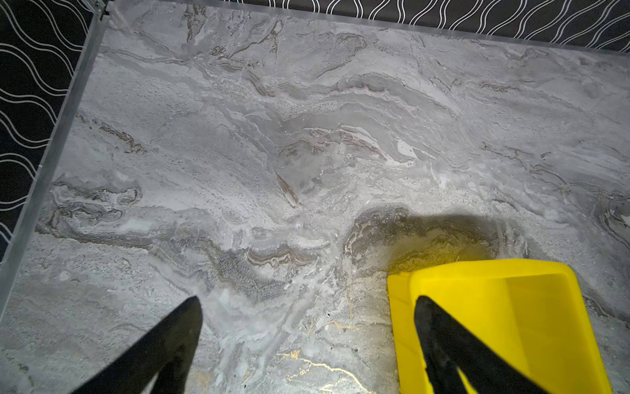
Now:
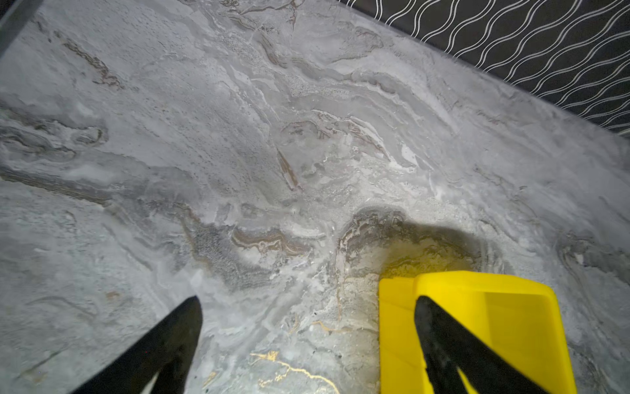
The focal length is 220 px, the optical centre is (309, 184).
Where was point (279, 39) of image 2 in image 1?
[264, 71]
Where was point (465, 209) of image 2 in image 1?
[475, 191]
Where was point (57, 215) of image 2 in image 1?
[118, 262]
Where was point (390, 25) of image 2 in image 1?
[373, 19]
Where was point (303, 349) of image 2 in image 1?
[321, 347]
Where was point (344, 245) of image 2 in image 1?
[348, 249]
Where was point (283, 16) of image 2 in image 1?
[266, 48]
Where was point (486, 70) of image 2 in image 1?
[490, 33]
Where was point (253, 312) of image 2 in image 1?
[273, 319]
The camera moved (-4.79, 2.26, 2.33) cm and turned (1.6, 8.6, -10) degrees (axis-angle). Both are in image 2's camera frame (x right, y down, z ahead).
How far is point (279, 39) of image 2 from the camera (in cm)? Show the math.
Same point in image 1: (264, 71)
Lens distortion: small, but non-square pixels can throw off triangulation
Depth by eye ≈ 31.2 cm
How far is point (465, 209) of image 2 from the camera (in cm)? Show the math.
Same point in image 1: (475, 191)
Lens distortion: small
Corrected for the turn = (475, 191) rotated by (-1.6, -8.6, 10) degrees = (425, 220)
Parallax in x = 425 − 465 = -40 px
Pixels from centre = 425 − 309 = 116 px
Depth = (focal length × move right − pixels from centre × move ahead) ÷ parallax = (220 × (-4.79) − 116 × 2.33) ÷ (-40) = (-1053.8 − 270.28) ÷ (-40) = -1324.08 ÷ (-40) = 33.1 cm
